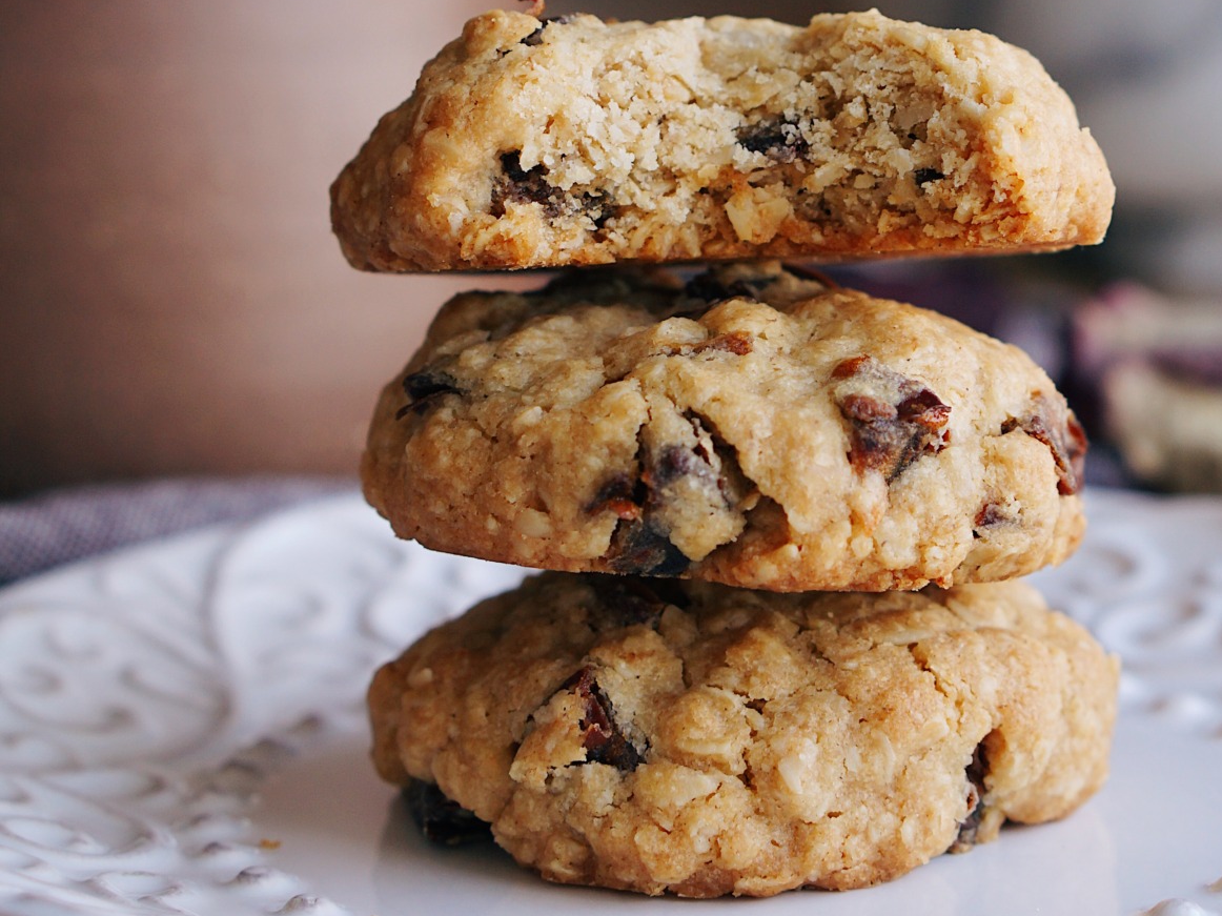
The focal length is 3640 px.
### 3 centimeters: is the stack of cookie at (727, 453) wider than that? Return a boolean.
true

### How far away does the stack of cookie at (727, 453) sit from the point where this was shot, in cm? Tell me briefly.
Measured from the camera, the stack of cookie at (727, 453) is 31.2 centimeters away.

